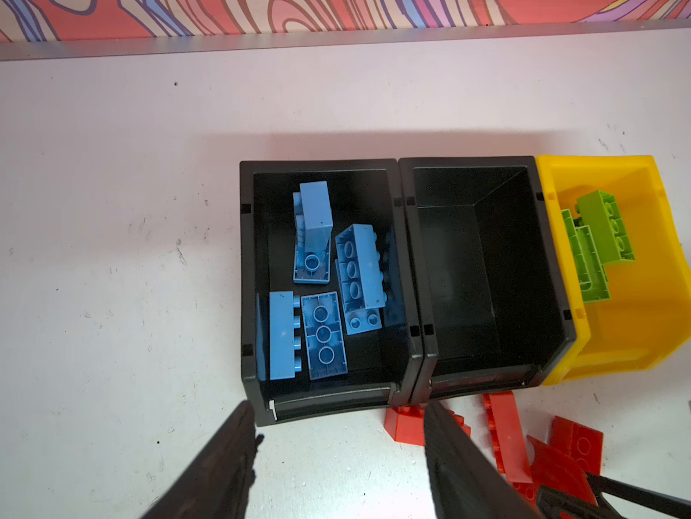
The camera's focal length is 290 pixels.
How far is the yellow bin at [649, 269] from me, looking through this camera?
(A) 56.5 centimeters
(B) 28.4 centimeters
B
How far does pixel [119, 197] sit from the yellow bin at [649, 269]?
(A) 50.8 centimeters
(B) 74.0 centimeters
A
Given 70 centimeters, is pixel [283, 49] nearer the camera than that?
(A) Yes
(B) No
A
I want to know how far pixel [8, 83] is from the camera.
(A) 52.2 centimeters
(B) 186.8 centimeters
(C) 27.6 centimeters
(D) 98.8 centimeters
C
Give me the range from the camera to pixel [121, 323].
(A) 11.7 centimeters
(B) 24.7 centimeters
B
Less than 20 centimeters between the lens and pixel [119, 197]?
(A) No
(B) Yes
A
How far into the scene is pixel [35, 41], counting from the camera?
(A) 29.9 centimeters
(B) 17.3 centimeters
A
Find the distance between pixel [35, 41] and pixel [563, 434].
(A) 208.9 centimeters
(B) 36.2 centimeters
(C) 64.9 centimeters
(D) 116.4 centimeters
C
